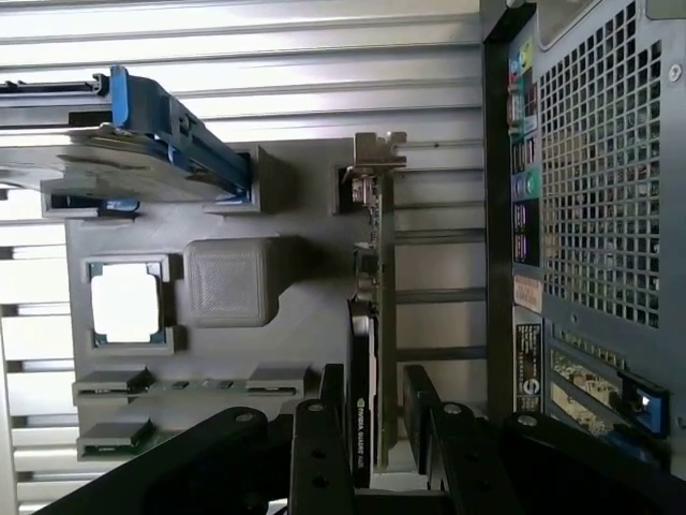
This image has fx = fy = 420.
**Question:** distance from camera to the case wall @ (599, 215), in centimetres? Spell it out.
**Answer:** Seventeen centimetres.

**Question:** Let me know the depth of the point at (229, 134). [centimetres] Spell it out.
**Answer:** Twenty-eight centimetres.

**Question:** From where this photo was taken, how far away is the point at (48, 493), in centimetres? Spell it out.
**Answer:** Thirty centimetres.

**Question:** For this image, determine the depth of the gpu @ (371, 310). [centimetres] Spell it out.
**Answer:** Twenty-one centimetres.

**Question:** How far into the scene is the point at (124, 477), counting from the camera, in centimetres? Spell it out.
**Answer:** Eight centimetres.

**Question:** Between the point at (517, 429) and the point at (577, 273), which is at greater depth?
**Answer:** The point at (577, 273).

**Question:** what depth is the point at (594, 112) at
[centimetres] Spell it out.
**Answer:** Seventeen centimetres.

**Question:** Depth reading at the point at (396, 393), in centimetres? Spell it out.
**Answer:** Twenty-eight centimetres.

